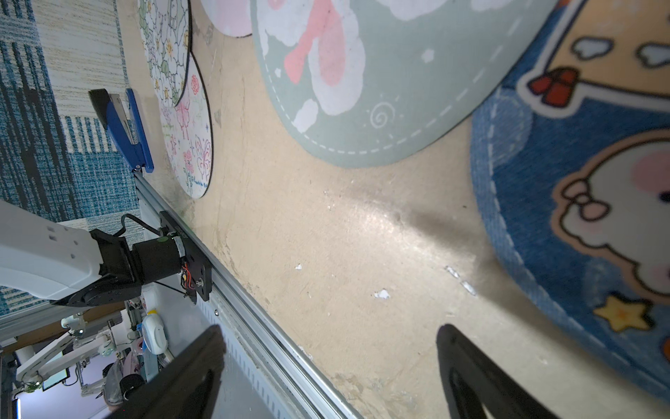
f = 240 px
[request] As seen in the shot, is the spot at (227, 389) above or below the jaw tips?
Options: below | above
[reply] below
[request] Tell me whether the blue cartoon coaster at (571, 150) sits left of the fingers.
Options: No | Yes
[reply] No
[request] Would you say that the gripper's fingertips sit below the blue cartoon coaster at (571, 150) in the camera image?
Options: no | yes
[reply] yes
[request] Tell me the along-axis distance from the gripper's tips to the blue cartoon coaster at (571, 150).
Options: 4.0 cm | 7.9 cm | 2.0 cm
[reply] 2.0 cm
